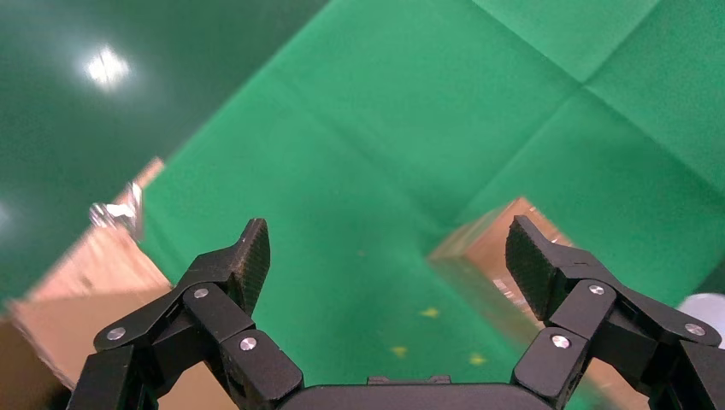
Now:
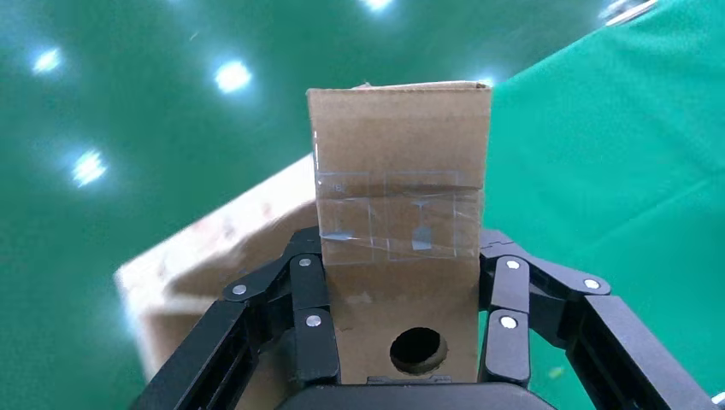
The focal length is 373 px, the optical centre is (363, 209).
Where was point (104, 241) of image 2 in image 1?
out of view
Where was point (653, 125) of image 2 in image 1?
[468, 82]
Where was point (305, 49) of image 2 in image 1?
out of view
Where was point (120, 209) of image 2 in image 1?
out of view
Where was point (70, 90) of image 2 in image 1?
out of view
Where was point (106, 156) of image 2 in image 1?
out of view
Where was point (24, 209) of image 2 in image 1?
out of view
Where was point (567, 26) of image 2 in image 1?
out of view
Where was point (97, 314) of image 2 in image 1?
out of view
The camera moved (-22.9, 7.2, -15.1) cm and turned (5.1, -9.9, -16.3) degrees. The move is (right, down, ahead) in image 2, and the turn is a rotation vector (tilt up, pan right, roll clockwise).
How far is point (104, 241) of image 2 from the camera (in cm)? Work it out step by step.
In image 1: out of view, so can't triangulate
Depth ~ 67.1 cm
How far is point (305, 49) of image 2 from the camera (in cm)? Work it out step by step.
In image 1: out of view, so can't triangulate
Depth ~ 71.4 cm
